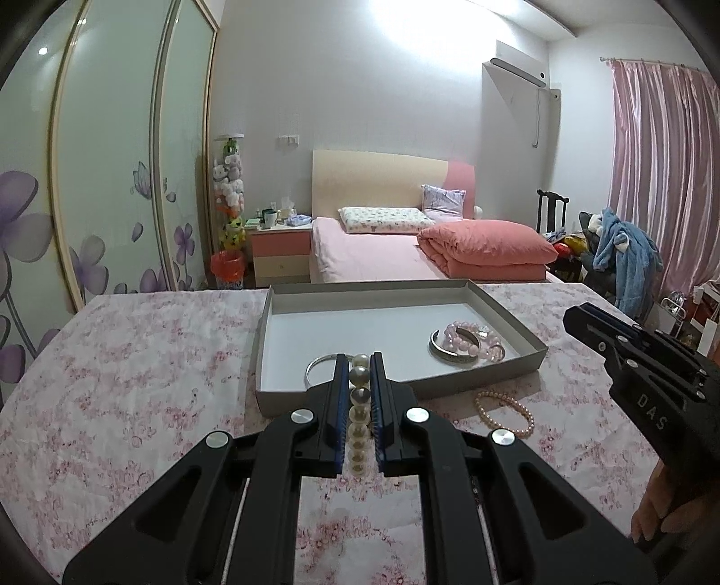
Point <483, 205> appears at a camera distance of 254 centimetres.
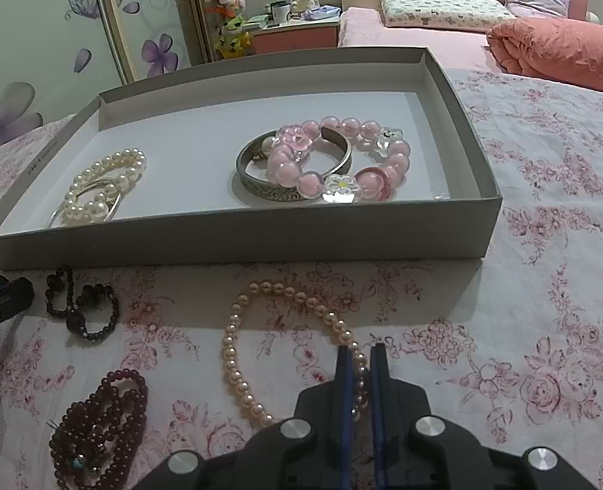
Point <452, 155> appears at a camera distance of 19 centimetres.
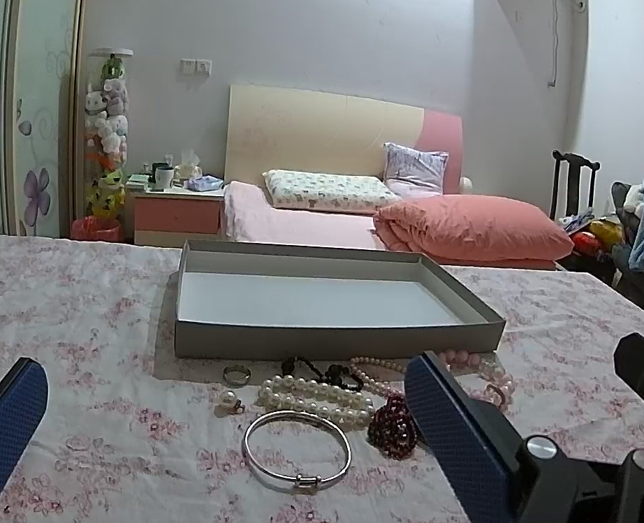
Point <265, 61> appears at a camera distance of 225 centimetres.
